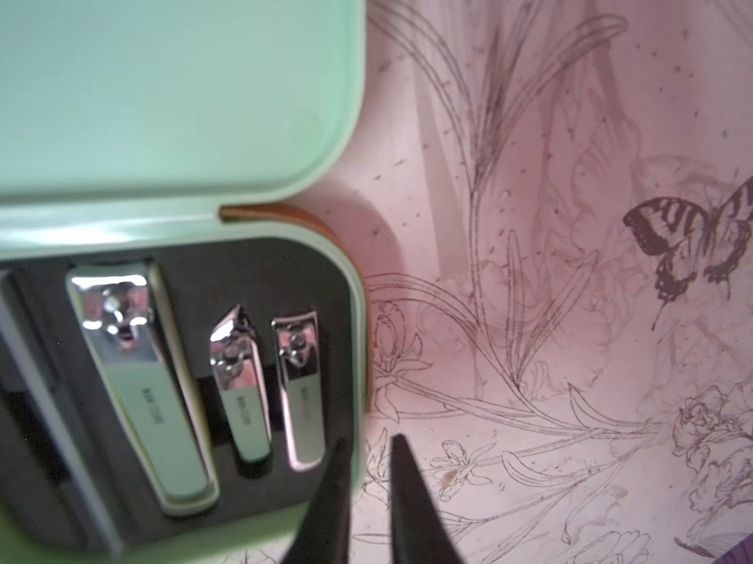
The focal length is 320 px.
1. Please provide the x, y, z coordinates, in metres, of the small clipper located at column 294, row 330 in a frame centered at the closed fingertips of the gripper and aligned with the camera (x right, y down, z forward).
-0.022, -0.036, -0.006
